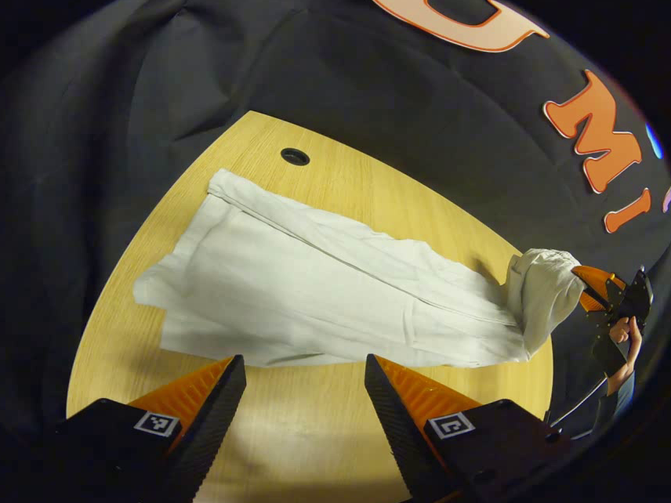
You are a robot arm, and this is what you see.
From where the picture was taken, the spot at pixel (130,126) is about 30.7 centimeters away.
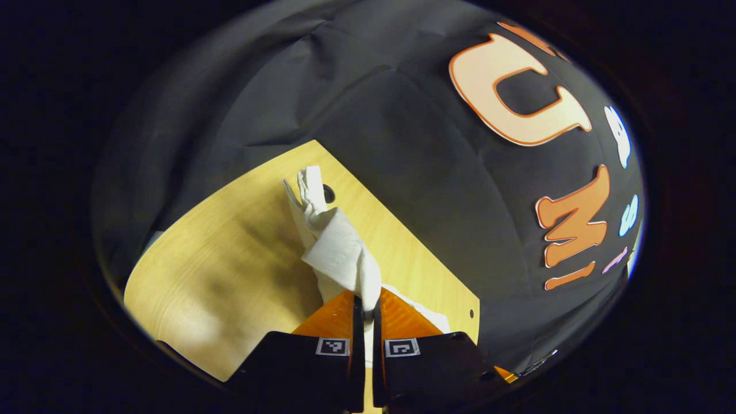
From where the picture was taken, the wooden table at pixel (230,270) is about 23.2 centimeters away.
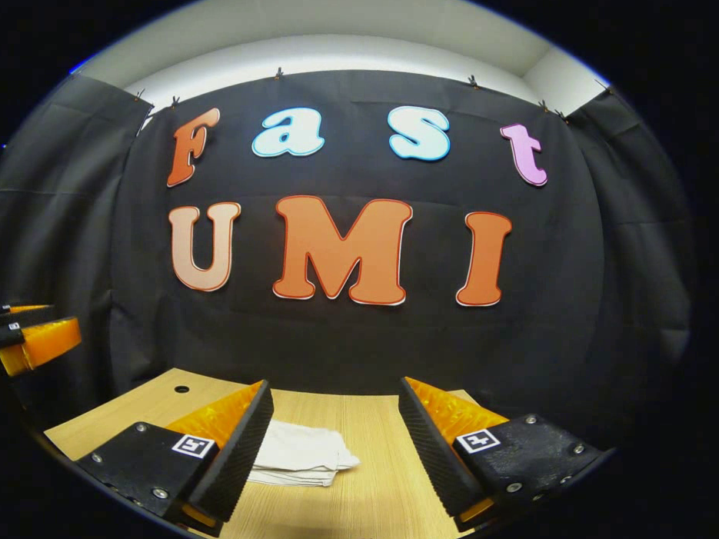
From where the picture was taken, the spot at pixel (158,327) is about 65.7 centimeters away.
